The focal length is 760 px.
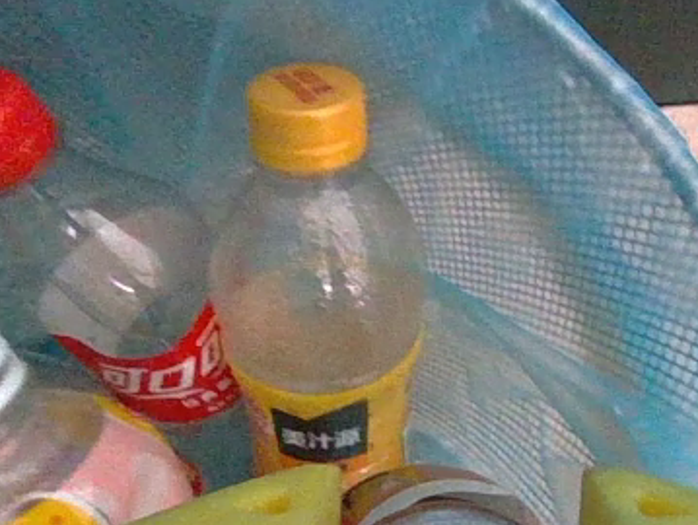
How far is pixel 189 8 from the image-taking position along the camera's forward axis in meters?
0.189

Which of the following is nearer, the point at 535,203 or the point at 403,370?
the point at 535,203

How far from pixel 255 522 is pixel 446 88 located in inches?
5.18

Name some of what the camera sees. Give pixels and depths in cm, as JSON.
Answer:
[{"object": "red-capped bottle", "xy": [84, 269], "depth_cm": 23.7}, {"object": "orange-capped bottle", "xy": [317, 327], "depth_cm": 21.5}]

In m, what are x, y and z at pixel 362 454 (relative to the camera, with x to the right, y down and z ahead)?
(0.005, 0.061, 0.246)

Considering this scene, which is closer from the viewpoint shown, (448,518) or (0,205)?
(448,518)

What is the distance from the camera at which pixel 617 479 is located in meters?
0.082

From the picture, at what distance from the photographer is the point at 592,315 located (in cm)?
18.5

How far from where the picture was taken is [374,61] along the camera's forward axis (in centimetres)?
18.8

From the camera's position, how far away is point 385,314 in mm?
218

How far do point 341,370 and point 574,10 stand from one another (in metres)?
0.294

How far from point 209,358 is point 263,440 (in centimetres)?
3.2

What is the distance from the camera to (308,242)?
8.16 inches

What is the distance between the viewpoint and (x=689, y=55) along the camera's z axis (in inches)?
19.29

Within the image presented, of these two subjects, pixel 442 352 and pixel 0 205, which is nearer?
pixel 0 205

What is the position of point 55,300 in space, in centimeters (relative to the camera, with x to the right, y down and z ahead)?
(-8.8, 1.1, 24.4)

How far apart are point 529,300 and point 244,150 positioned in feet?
0.309

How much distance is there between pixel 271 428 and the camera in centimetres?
24.2
